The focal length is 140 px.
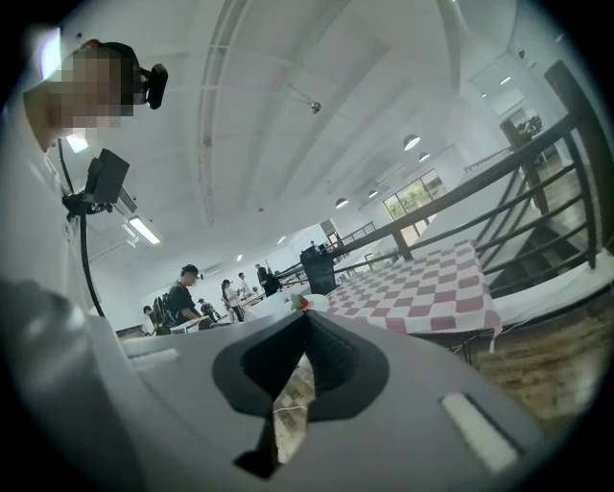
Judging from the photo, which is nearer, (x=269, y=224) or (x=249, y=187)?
(x=249, y=187)

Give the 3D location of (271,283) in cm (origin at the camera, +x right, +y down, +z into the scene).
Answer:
(-84.0, 97.2, 328.4)

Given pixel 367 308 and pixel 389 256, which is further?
pixel 389 256

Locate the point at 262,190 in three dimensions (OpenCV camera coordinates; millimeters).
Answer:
(-1466, -1711, 4531)

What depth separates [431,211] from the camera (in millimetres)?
791

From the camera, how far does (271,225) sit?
17.220 feet

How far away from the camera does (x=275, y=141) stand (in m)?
3.051

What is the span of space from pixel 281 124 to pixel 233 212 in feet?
10.878

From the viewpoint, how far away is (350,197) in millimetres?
6410

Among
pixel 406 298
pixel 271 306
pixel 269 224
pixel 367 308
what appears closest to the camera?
pixel 406 298

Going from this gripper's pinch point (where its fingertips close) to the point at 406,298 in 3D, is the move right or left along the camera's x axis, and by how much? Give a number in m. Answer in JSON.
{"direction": "right", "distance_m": 0.473}

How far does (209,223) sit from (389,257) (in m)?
5.039

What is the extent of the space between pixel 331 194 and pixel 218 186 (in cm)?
463.5

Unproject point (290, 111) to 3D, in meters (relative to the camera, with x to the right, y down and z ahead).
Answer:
(-0.352, -2.772, 2.457)

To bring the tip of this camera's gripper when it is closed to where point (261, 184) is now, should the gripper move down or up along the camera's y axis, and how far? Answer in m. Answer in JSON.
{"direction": "up", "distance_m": 1.868}

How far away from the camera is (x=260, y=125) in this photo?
2.460 meters

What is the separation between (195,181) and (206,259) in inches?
107.58

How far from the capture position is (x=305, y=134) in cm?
322.3

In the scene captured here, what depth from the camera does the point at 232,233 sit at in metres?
4.673

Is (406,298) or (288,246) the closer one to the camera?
(406,298)

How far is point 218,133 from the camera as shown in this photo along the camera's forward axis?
6.959 ft

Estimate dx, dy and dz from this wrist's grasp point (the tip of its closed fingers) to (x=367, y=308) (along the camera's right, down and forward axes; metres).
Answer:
(0.331, 0.299, 0.591)

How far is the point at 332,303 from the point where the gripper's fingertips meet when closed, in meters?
1.029

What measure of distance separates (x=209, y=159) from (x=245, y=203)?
7.966 feet

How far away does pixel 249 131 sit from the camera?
246.3 cm

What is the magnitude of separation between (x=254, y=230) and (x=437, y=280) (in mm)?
5147

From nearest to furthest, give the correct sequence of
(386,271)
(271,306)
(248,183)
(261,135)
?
(386,271) → (271,306) → (261,135) → (248,183)
